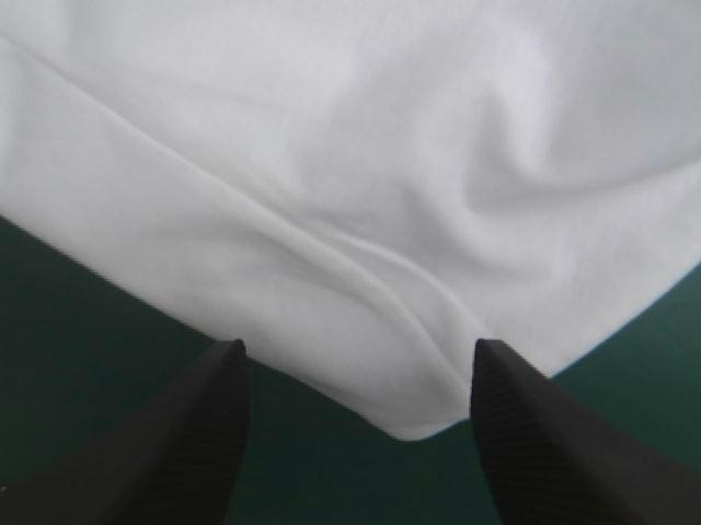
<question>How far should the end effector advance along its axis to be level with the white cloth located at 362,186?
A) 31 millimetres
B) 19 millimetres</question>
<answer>A</answer>
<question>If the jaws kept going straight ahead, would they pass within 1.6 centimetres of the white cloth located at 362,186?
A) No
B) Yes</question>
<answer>A</answer>
